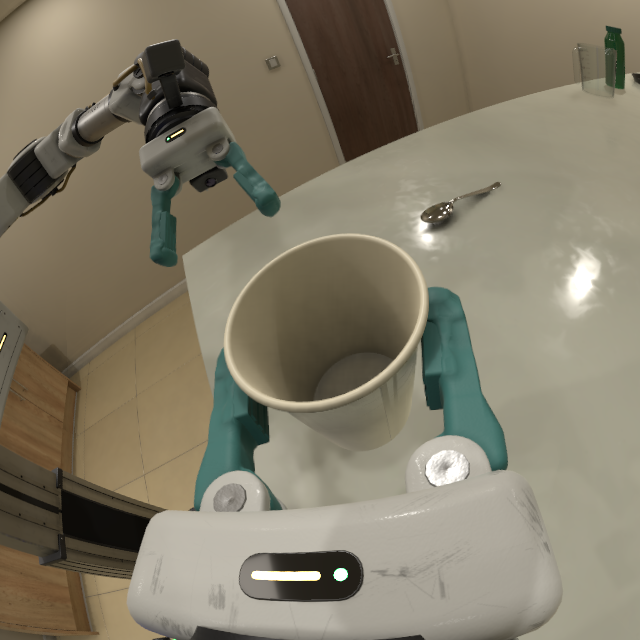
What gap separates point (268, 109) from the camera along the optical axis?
1878 mm

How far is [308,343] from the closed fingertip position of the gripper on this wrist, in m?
0.033

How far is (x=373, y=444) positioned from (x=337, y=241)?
0.087 meters

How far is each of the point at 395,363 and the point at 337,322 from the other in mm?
75

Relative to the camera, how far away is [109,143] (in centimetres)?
154.4

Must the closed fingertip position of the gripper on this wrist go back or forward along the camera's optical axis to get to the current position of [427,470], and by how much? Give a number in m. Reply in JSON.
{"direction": "back", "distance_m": 0.064}

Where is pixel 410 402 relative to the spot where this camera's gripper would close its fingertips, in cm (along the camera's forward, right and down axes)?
(0.9, 3.2, 2.8)

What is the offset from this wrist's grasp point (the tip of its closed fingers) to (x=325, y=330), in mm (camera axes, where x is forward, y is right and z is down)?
(33, -4, -2)

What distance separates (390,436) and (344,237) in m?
0.087

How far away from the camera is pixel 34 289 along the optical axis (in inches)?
70.60

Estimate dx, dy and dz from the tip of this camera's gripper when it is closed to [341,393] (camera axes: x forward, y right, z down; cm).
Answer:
(3.5, 0.4, 3.0)

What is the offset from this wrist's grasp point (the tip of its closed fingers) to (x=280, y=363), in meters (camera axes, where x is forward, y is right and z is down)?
(0.014, -0.023, 0.012)

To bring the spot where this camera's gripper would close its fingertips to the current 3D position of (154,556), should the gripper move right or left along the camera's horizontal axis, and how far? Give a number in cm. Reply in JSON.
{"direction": "left", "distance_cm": 3.7}

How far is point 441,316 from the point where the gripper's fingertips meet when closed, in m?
0.041

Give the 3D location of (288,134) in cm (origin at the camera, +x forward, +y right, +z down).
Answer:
(205.3, -22.6, -133.3)

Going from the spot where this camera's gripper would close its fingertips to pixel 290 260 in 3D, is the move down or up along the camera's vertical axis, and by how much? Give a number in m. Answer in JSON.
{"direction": "up", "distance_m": 0.031}

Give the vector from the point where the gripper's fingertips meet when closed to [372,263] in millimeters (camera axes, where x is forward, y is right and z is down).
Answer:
(2, 14, -29)

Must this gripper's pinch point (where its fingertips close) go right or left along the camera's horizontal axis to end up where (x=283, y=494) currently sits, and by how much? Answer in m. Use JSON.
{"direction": "left", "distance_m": 0.033}

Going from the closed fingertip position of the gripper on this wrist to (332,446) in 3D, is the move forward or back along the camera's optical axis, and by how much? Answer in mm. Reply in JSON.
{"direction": "forward", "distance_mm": 98}

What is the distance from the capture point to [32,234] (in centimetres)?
158.2
